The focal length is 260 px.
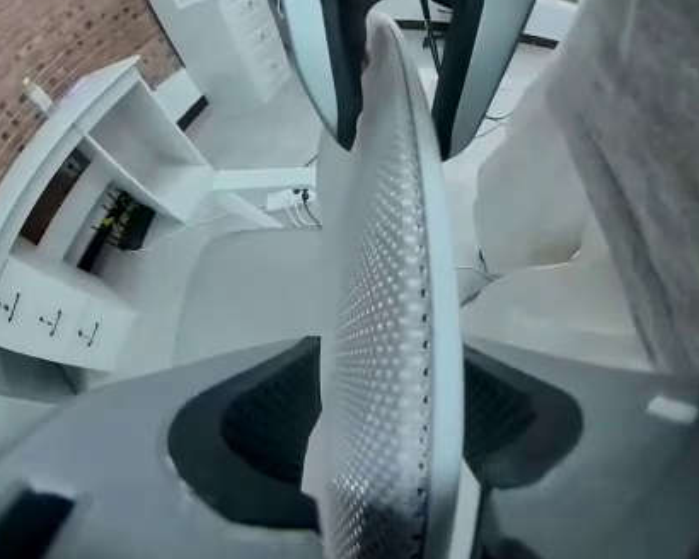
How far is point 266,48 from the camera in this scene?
1176 millimetres

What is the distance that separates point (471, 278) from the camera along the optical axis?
2.871 ft

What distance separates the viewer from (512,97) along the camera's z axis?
1.05 m

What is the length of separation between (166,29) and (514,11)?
2122 millimetres

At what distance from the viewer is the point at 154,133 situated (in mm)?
1051

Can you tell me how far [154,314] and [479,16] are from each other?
1.44 meters

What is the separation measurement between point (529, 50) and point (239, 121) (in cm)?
225.7

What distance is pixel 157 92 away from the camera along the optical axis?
1.23 metres

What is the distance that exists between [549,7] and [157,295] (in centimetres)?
339.7

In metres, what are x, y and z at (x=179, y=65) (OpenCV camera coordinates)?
(-1.269, -1.404, 1.245)

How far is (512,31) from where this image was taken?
0.06 m

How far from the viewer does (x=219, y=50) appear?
3.490 ft

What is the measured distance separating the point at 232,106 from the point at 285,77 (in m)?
0.44

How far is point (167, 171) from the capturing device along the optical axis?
50.73 inches

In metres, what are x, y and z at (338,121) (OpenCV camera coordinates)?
(-0.006, -0.068, 0.098)

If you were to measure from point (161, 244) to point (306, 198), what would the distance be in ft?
2.75

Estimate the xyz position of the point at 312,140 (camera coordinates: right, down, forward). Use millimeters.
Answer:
(-209, -722, 1220)

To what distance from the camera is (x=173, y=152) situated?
1.19 meters
